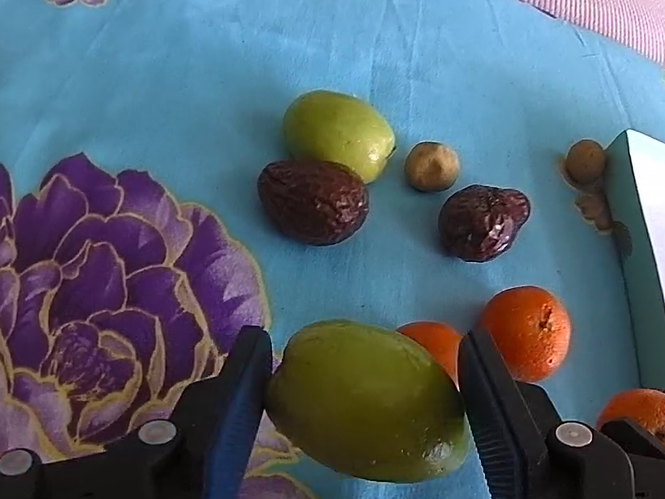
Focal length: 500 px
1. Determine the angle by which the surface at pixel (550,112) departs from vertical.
90 deg
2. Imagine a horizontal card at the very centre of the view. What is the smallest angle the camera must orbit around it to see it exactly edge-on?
57 deg
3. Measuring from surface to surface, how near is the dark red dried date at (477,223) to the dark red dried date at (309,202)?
0.035 m
